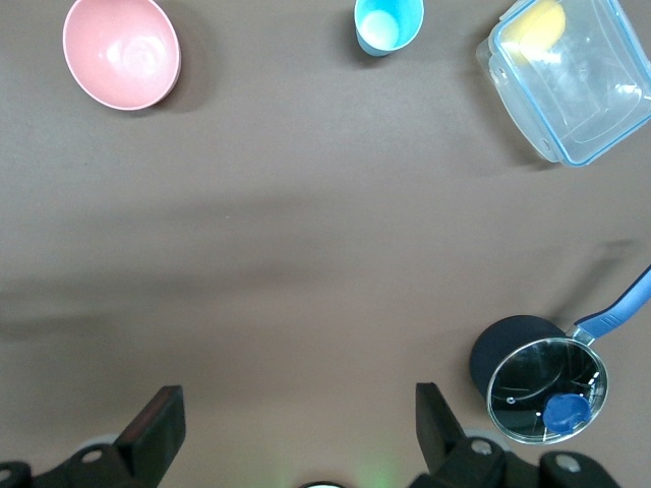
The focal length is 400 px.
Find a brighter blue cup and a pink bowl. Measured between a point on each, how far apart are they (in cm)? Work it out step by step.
Brighter blue cup: pixel (388, 24), depth ≈ 51.0 cm
Pink bowl: pixel (120, 43), depth ≈ 49.5 cm
Difference across the image ≈ 34.3 cm
Depth difference = 51.0 - 49.5 = 1.5 cm
Straight-line distance = √(difference across the image² + depth difference²) = √(34.3² + 1.5²) = 34.3 cm
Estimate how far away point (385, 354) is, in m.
0.624
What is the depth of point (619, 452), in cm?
68.0
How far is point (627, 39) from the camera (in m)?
0.469
